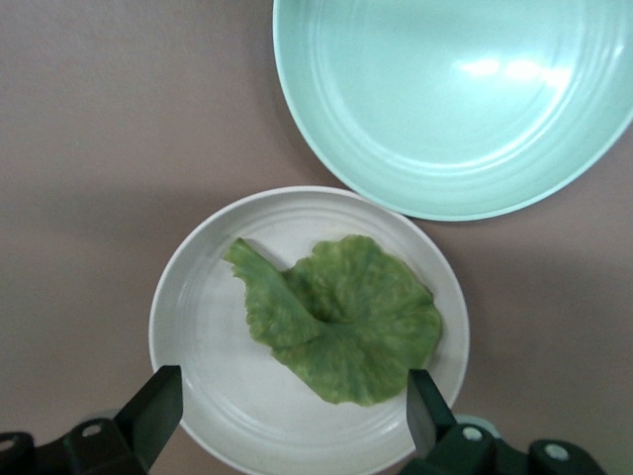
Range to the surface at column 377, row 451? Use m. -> 0.247 metres
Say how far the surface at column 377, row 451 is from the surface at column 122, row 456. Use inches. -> 7.8 inches
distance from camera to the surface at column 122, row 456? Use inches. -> 3.4 inches
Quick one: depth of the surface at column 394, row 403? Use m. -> 0.252 metres
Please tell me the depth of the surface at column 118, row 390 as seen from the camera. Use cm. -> 27.5 centimetres
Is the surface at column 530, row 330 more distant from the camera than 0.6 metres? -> no
